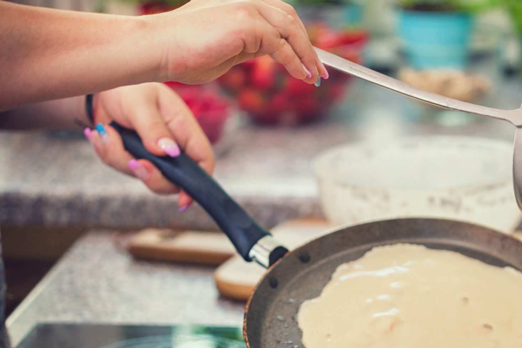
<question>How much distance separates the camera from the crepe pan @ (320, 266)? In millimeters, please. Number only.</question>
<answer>886</answer>
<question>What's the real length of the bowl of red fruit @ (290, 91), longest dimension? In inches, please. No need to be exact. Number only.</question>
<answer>7</answer>
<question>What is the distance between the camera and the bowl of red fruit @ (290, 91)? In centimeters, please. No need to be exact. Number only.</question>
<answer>130</answer>
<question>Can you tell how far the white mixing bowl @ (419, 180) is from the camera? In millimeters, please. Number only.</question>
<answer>1027</answer>
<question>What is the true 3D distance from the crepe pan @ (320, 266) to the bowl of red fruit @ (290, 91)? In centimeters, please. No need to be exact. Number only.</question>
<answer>47</answer>
